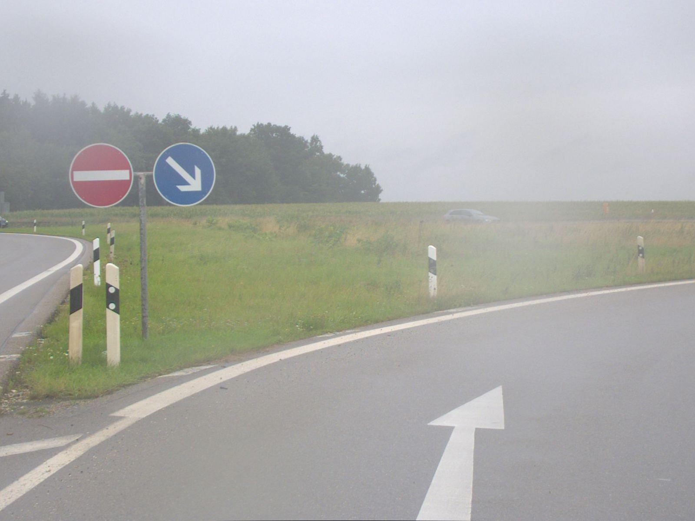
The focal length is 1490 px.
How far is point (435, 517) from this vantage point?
25.7ft

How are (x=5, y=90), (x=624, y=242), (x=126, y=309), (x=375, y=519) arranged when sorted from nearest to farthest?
1. (x=375, y=519)
2. (x=126, y=309)
3. (x=5, y=90)
4. (x=624, y=242)

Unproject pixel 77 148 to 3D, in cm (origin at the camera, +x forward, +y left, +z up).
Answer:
(1727, 313, 130)

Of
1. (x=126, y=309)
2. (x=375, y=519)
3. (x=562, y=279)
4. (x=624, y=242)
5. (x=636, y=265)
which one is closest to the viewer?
(x=375, y=519)

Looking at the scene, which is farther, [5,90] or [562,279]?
[562,279]

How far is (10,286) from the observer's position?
17153 mm

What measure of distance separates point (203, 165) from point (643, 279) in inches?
618

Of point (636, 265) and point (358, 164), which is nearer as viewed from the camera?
point (358, 164)

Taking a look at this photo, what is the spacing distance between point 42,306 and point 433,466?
8823mm

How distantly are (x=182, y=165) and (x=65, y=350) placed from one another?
8.38 ft

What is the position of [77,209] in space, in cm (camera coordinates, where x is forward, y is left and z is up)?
(1729, 314, 59)

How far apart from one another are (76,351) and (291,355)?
9.02ft

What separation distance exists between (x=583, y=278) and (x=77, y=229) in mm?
16122

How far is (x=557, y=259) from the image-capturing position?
3752 centimetres

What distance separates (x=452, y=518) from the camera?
7901 mm

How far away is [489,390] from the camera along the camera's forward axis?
13713 mm

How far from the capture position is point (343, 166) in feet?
57.6

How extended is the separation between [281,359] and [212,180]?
296 centimetres

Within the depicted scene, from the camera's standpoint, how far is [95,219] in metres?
17.6

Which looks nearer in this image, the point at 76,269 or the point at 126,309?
the point at 126,309

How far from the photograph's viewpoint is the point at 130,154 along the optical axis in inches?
684

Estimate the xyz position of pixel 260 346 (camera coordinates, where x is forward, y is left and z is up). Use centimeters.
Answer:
(1697, 99, -97)

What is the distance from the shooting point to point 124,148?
56.9 ft
